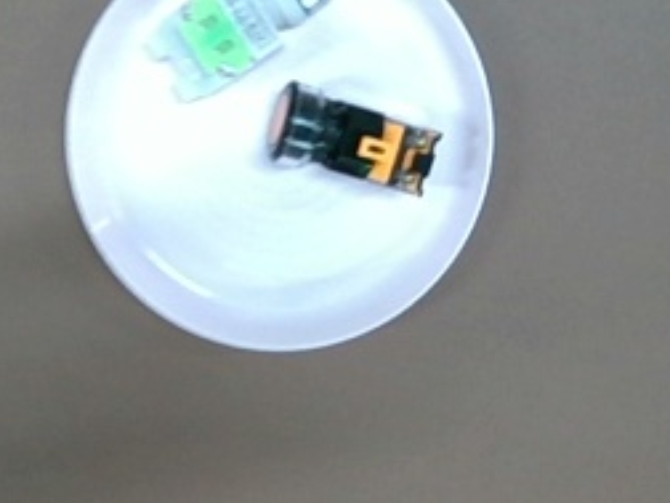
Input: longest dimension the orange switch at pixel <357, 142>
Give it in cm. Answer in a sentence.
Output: The overall length of the orange switch at pixel <357, 142> works out to 6.8 centimeters.
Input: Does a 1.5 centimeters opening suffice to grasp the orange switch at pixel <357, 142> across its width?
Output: No
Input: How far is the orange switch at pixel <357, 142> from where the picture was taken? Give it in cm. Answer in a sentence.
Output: The estimated depth of the orange switch at pixel <357, 142> from the camera is 43.3 centimeters.
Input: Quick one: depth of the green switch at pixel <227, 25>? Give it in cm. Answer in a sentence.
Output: The green switch at pixel <227, 25> has a depth from the camera of 42.2 centimeters.
